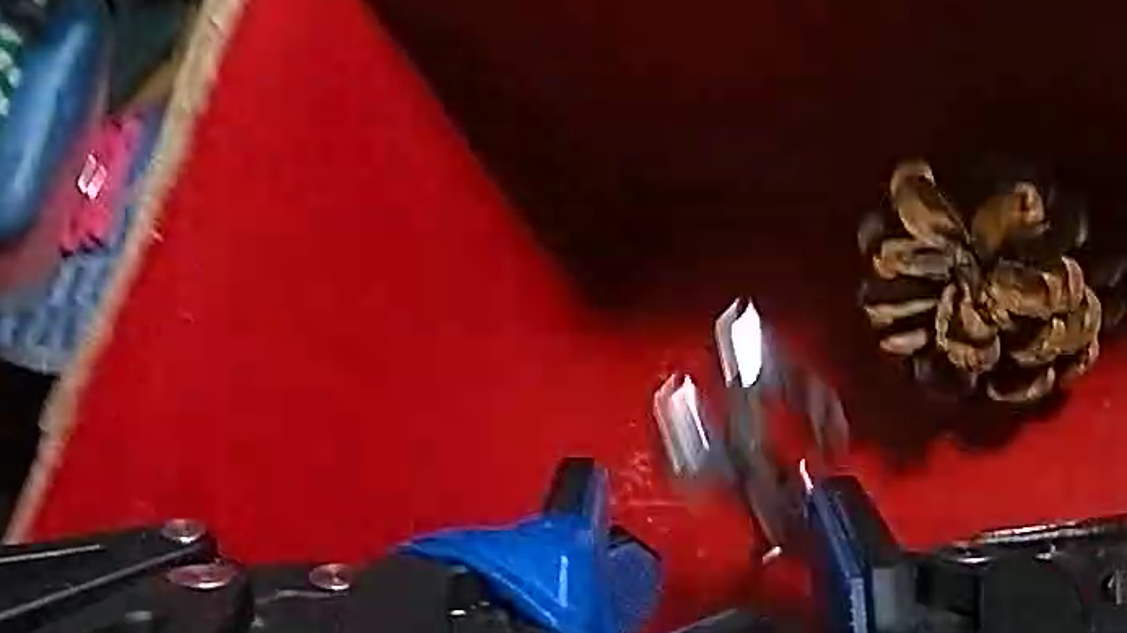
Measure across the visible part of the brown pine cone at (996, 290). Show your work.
Real size ~ 4.5 cm
Edge pixels: (864, 266), (1113, 313)
Size in the image = sqrt((1113 - 864)**2 + (313 - 266)**2) = 253 px
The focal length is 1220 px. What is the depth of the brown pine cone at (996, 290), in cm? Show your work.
Distance from the camera = focal length * real size / size in the image = 1220 * 4.5 / 253 = 21.7 cm
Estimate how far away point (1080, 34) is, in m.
0.192
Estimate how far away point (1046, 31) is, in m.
0.195
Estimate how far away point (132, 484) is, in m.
0.191
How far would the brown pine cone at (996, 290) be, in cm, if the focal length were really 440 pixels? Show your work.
Distance from the camera = focal length * real size / size in the image = 440 * 4.5 / 253 = 7.8 cm
